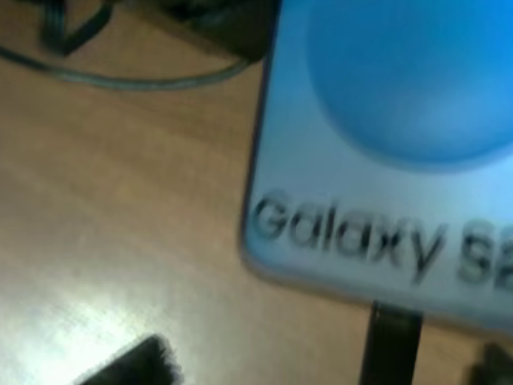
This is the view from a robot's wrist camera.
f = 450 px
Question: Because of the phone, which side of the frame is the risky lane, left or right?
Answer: Right

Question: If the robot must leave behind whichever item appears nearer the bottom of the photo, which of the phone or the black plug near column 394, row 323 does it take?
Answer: The phone

